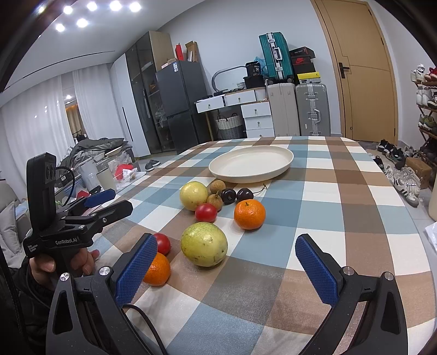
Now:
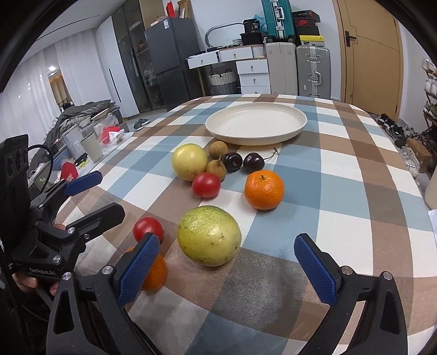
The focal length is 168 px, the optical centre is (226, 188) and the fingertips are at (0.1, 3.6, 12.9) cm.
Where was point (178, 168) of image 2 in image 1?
[184, 200]
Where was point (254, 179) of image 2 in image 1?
[240, 206]
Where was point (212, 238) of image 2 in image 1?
[204, 241]
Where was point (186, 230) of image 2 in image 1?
[186, 236]
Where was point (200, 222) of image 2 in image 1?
[196, 230]
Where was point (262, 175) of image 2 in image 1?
[246, 202]
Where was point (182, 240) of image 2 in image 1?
[183, 243]
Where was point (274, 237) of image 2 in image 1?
[257, 249]
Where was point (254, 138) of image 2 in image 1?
[248, 177]
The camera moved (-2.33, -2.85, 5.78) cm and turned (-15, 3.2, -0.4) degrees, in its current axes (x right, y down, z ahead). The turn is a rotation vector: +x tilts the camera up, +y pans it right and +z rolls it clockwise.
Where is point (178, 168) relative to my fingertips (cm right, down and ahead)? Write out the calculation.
Same point in image 1: (184, 200)
Lens distortion: small
Corrected for the turn = (184, 200) rotated by (15, -3.2, 0.4) degrees = (173, 155)
Disparity in y = 155 − 168 = -13 px
Pixels from centre = 155 − 188 = -33 px
Depth = (focal length × move down − pixels from centre × move ahead) / disparity = (168 × (-2.85) − (-33) × 5.78) / (-13) = (-478.8 − (-190.74)) / (-13) = -288.06 / (-13) = 22.2 cm
Right of the camera ≈ -6.6 cm
Down from the camera ≈ -2.8 cm
From the fingertips = (right, down, depth) − fingertips = (-6.6, -2.8, 22.2) − (0.1, 3.6, 12.9) = (-6.7, -6.4, 9.3) cm
If I closed now, would that point be between the fingertips? no
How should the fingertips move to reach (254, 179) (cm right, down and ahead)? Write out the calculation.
Same point in image 1: (240, 206)
Lens distortion: small
Corrected for the turn = (240, 206) rotated by (15, -3.2, 0.4) degrees = (231, 162)
Disparity in x = 231 − 254 = -23 px
Pixels from centre = 231 − 226 = 5 px
Depth = (focal length × move right − pixels from centre × move ahead) / disparity = (168 × (-2.33) − 5 × 5.78) / (-23) = (-391.44 − 28.9) / (-23) = -420.34 / (-23) = 18.3 cm
Right of the camera = (x − centre x) × depth / focal length = (254 − 226) × 18.3 / 168 = 3.0 cm
Down from the camera = (y − centre y) × depth / focal length = (179 − 188) × 18.3 / 168 = -1.0 cm
From the fingertips = (right, down, depth) − fingertips = (3.0, -1.0, 18.3) − (0.1, 3.6, 12.9) = (2.9, -4.6, 5.4) cm
If I closed now, would that point be between the fingertips? no
